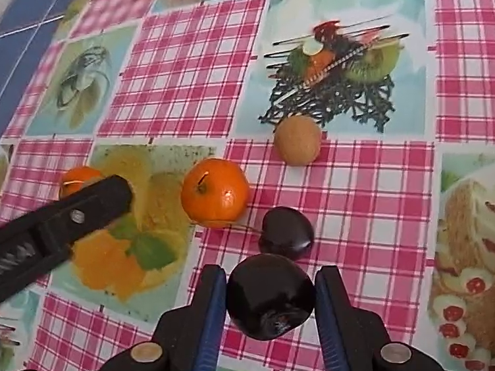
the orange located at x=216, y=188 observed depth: 205 millimeters.
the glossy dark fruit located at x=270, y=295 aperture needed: 27 millimeters.
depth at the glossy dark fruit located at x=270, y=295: 117 millimeters.
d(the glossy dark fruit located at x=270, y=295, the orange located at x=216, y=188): 96 millimeters.
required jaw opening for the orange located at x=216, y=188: 36 millimeters.
